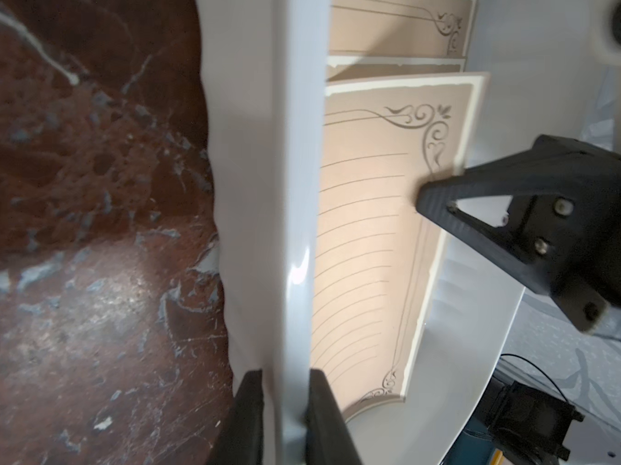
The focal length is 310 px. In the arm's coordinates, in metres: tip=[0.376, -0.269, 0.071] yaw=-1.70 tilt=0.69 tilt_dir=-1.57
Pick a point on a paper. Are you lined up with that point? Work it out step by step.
Paper: at (398, 124)
Spot straight below the gripper: (202, 293)
Error right in the picture ≈ 0.104 m
Error up in the picture ≈ 0.063 m
Picture right, in the arm's axes = (cos(yaw), sin(yaw)) = (cos(-1.70), sin(-1.70)) = (-0.129, -0.992)
Picture up, in the arm's axes = (-sin(yaw), cos(yaw)) = (0.992, -0.129)
Move = error right * picture right + error up * picture up = 0.104 * (-0.129, -0.992) + 0.063 * (0.992, -0.129) = (0.049, -0.111) m
Target = tip + move = (0.376, -0.269) + (0.049, -0.111) = (0.425, -0.380) m
Distance to move = sqrt(0.049^2 + (-0.111)^2) = 0.121 m
Lined up (within 0.02 m)? 0.121 >= 0.02, so no
